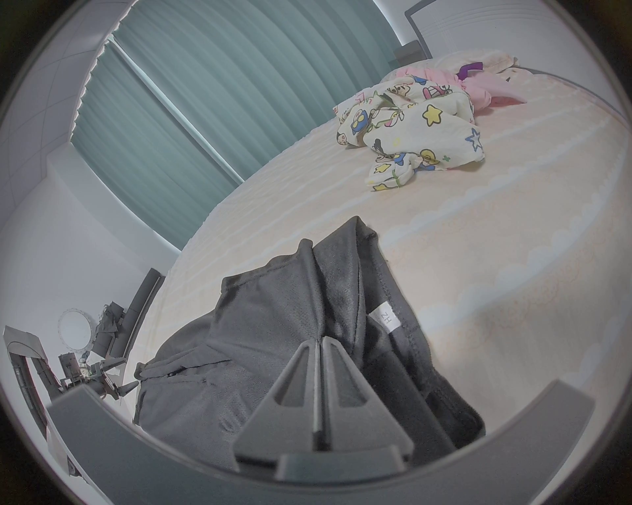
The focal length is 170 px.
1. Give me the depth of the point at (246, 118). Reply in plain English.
Measured from the camera, the point at (246, 118) is 113.0 cm away.
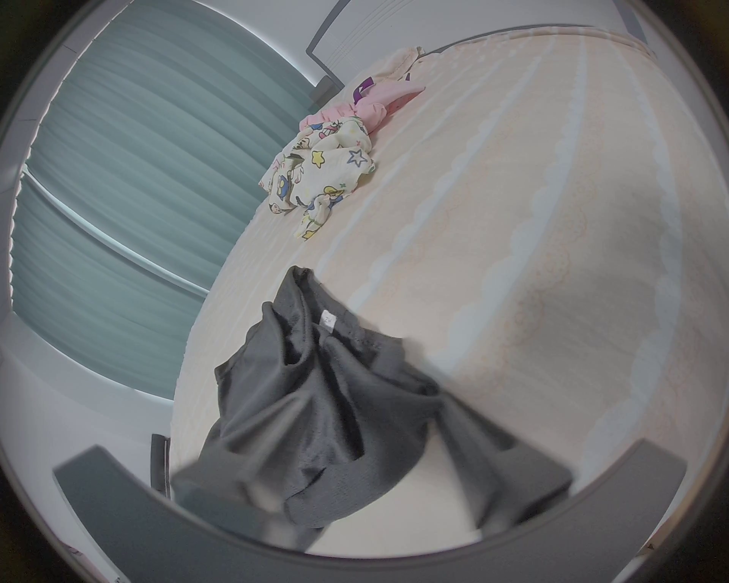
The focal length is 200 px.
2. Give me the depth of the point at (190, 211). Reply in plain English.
Measured from the camera, the point at (190, 211) is 107.4 cm away.
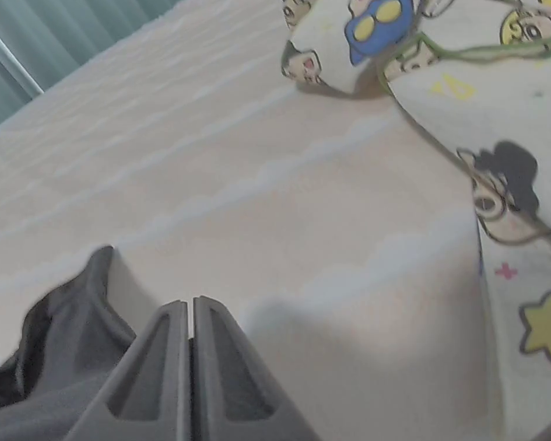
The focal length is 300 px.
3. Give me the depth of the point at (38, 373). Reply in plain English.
Measured from the camera, the point at (38, 373) is 12.6 cm away.
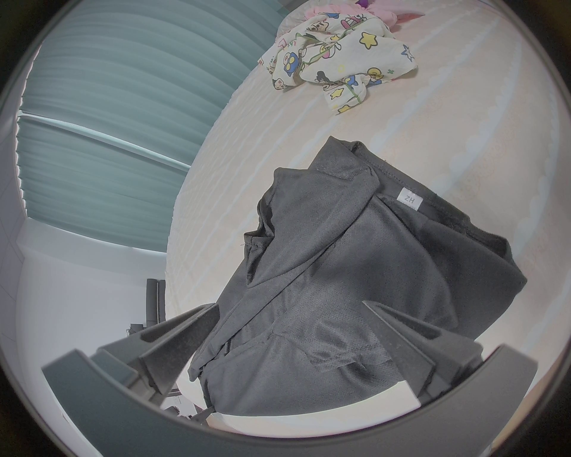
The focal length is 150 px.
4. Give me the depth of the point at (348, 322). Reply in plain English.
Measured from the camera, the point at (348, 322) is 10.8 cm away.
